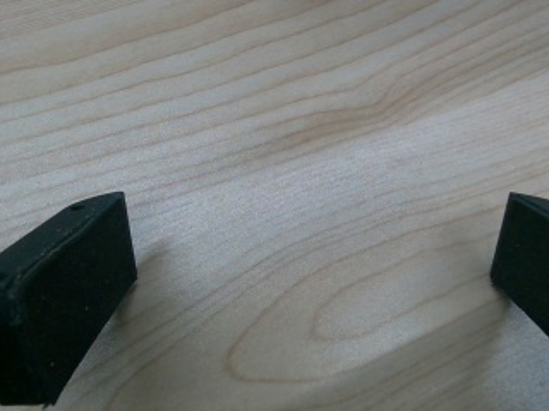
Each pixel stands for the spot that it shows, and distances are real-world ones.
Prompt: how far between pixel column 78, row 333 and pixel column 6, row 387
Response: About 0.5 inches

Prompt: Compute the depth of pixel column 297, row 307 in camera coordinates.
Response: About 3.6 inches

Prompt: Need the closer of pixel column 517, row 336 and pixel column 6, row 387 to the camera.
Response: Pixel column 6, row 387

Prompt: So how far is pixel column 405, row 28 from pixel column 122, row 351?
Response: About 5.3 inches

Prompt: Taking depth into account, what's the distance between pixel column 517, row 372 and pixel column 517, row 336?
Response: About 0.3 inches

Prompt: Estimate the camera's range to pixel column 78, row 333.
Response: About 2.6 inches

